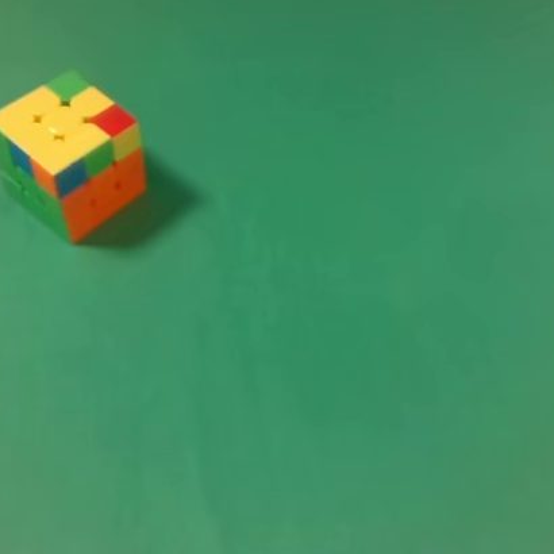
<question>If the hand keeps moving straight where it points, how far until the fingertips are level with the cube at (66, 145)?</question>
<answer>about 296 millimeters</answer>
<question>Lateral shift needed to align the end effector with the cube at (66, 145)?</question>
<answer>left 93 millimeters</answer>
